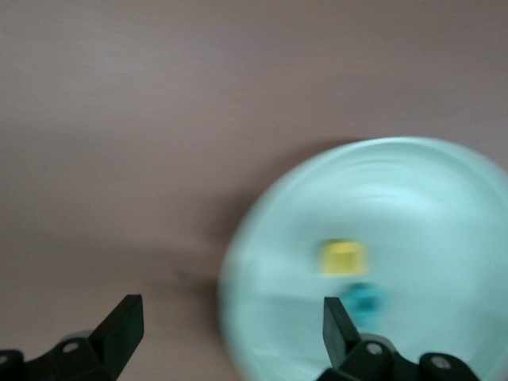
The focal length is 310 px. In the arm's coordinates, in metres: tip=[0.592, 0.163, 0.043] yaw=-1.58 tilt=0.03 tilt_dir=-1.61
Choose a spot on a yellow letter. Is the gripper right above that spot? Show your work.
Yellow letter: pixel (344, 257)
Going straight down, the gripper lands at: (236, 283)
Error right in the image ≈ 0.072 m
Error up in the image ≈ 0.010 m
Image right, in the arm's axes = (cos(yaw), sin(yaw)) = (cos(-1.58), sin(-1.58)) = (-0.009, -1.000)
Image up, in the arm's axes = (-sin(yaw), cos(yaw)) = (1.000, -0.009)
Move = error right × image right + error up × image up = 0.072 × (-0.009, -1.000) + 0.010 × (1.000, -0.009) = (0.009, -0.072) m
New position = tip + move = (0.592, 0.163) + (0.009, -0.072) = (0.601, 0.091) m
Length of the move = √(0.009² + (-0.072)²) = 0.073 m
Lined up (within 0.02 m)? 0.073 ≥ 0.02, so no
